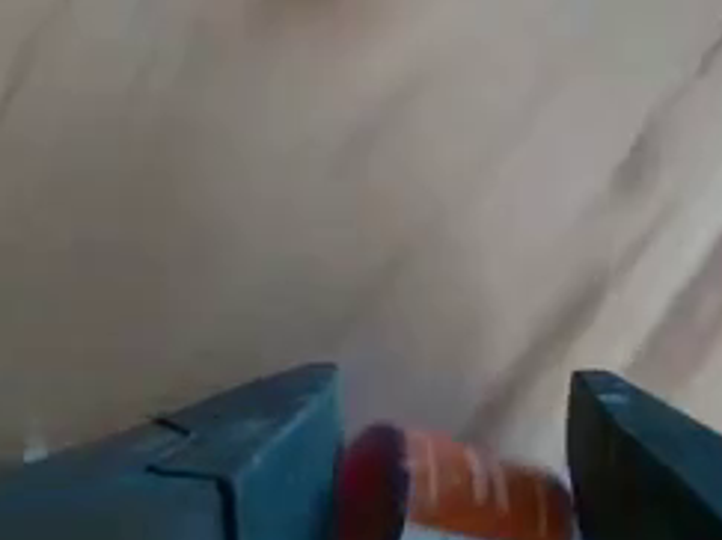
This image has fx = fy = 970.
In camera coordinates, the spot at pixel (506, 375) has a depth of 11.5 centimetres.
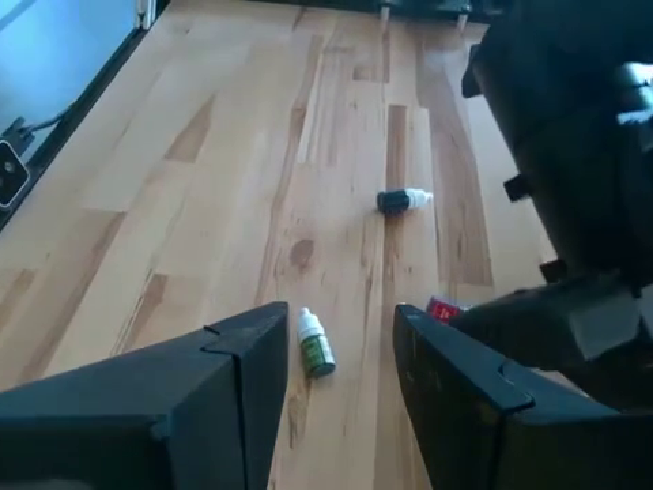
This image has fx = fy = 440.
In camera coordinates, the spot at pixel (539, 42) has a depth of 17.7 centimetres.
